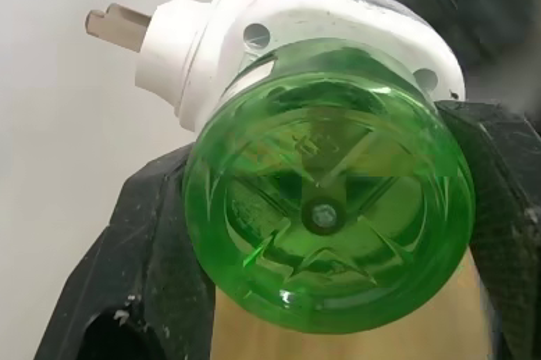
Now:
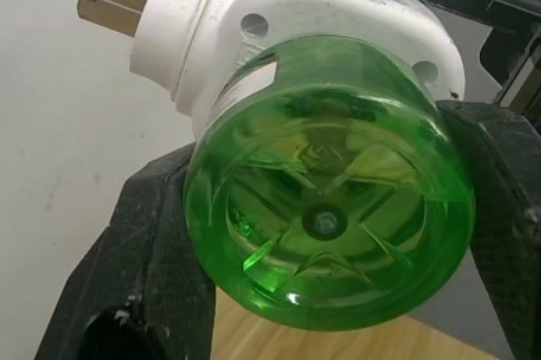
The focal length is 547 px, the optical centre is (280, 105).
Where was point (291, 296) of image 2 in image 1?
moved
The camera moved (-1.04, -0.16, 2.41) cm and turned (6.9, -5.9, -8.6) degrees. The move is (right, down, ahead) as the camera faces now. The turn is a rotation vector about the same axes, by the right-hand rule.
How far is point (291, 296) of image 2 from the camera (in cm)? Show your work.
Same point in image 1: it moved, so can't triangulate
Depth ≈ 8.8 cm
